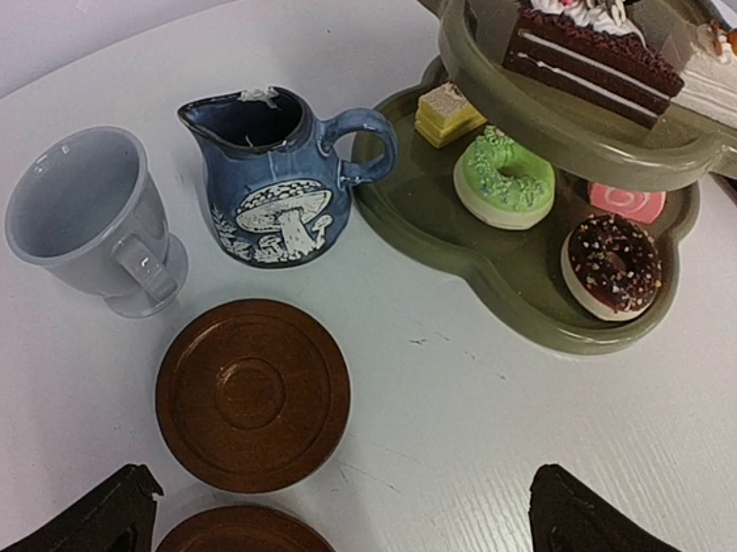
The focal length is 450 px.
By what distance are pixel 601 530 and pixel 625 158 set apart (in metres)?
0.12

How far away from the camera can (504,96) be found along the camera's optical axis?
0.15 metres

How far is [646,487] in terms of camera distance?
211mm

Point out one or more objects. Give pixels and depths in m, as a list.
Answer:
- dark blue jug (272, 183): 0.222 m
- green doughnut (504, 177): 0.265 m
- chocolate doughnut (611, 264): 0.237 m
- pale blue cup (89, 216): 0.224 m
- chocolate cake slice (587, 46): 0.149 m

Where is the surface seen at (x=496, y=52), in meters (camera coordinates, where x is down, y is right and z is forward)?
(-0.098, 0.058, 0.175)

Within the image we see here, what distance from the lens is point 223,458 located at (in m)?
0.21

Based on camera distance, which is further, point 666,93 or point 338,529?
point 338,529

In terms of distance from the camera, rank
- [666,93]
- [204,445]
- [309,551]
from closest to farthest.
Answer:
[666,93] → [309,551] → [204,445]

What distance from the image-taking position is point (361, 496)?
21.5cm

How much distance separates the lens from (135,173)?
0.20m

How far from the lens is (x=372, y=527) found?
0.680 ft

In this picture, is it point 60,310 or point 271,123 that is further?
point 60,310

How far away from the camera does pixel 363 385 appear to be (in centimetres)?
24.2

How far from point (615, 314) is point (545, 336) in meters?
0.04

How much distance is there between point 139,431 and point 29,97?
0.40 metres

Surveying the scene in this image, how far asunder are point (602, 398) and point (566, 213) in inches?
4.90

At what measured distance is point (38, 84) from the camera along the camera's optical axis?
0.38m

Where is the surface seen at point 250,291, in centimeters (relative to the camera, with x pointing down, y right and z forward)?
(0.9, -7.2, 26.7)
